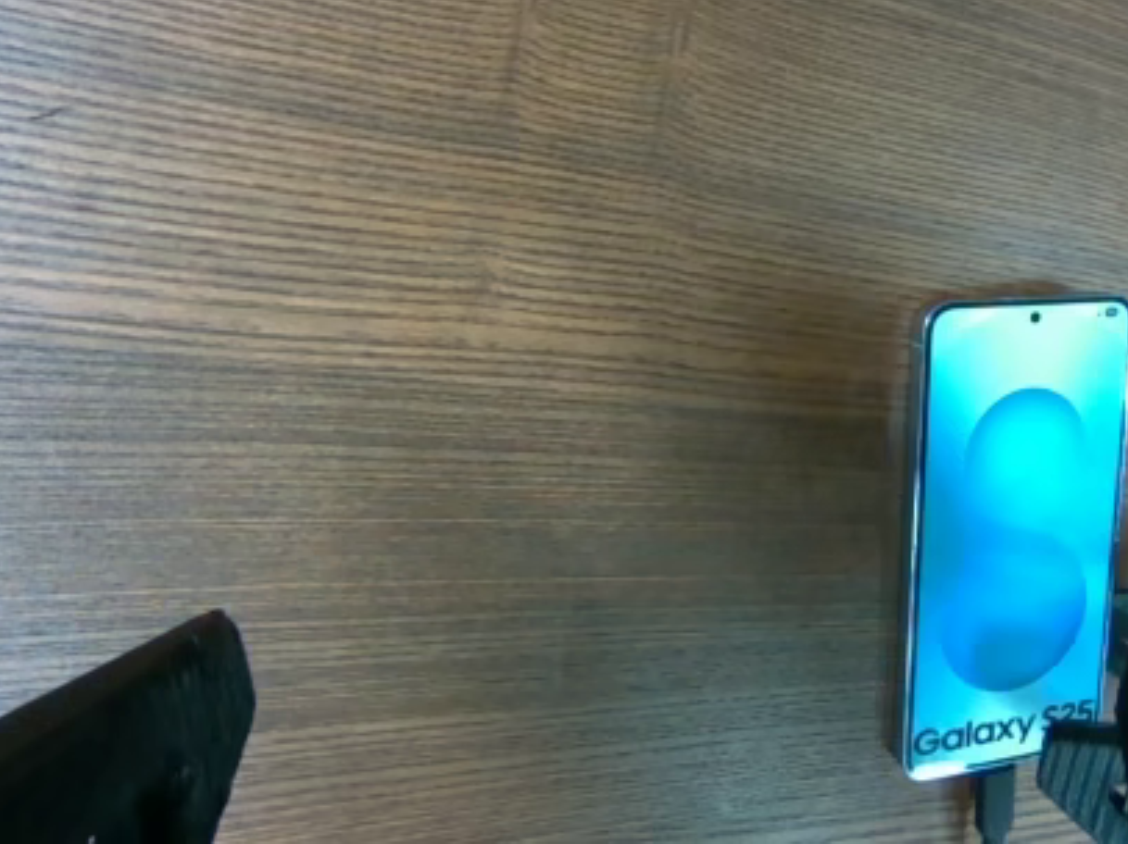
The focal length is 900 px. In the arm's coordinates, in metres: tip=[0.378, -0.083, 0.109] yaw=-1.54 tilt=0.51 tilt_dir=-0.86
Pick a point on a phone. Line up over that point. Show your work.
Phone: pixel (1026, 359)
Spot straight below the gripper: (481, 419)
Gap right in the image ≈ 0.153 m
Gap up in the image ≈ 0.007 m
Image right, in the arm's axes = (cos(yaw), sin(yaw)) = (cos(-1.54), sin(-1.54)) = (0.031, -1.000)
Image up, in the arm's axes = (-sin(yaw), cos(yaw)) = (1.000, 0.031)
Move = gap right × image right + gap up × image up = 0.153 × (0.031, -1.000) + 0.007 × (1.000, 0.031) = (0.012, -0.153) m
New position = tip + move = (0.378, -0.083) + (0.012, -0.153) = (0.390, -0.236) m
Distance to move = √(0.012² + (-0.153)²) = 0.153 m
Already lined up (within 0.02 m)? 0.153 ≥ 0.02, so no
